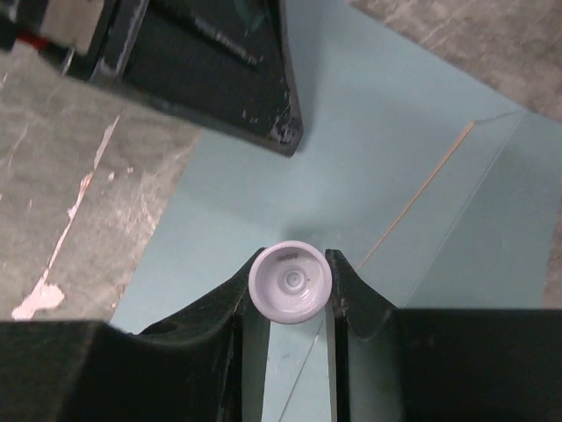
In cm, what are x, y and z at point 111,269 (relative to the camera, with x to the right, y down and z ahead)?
(-7.6, 2.6, 17.8)

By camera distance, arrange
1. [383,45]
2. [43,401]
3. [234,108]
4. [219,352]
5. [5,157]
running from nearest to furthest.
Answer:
[43,401] → [219,352] → [234,108] → [383,45] → [5,157]

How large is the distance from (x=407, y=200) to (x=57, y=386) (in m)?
0.142

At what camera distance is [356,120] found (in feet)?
0.500

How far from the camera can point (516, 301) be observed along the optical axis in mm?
155

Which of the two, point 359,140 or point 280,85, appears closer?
point 280,85

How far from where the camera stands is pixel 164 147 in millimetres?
166

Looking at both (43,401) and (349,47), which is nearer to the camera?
(43,401)

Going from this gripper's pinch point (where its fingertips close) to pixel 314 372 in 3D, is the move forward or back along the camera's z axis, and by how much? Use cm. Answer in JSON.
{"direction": "forward", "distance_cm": 2.2}

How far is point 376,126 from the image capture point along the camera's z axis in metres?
0.152

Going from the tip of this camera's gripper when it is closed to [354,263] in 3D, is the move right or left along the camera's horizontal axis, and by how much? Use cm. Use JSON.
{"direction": "right", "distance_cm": 2.3}

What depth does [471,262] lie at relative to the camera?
15.5 cm

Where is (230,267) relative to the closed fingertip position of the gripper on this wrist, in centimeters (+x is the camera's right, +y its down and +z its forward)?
(-3.0, 0.7, 2.0)

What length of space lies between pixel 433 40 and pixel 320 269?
0.102 m

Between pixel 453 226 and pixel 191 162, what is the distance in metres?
0.113

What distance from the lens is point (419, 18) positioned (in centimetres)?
14.4

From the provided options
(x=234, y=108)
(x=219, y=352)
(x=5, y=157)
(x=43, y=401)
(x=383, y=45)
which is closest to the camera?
(x=43, y=401)

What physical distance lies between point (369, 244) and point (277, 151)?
0.055 m

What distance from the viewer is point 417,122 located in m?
0.149

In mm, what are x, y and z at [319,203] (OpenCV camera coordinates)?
(16, -3, 160)

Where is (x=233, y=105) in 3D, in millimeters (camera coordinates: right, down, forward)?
(-15, -33, 120)

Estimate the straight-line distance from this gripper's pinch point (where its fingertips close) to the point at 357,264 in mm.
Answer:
28

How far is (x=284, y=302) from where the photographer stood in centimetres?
10.9

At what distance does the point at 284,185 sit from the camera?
16.1 cm

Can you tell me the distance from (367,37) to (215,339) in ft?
0.424

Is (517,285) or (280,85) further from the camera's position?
(517,285)

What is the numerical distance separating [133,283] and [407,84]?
0.146m
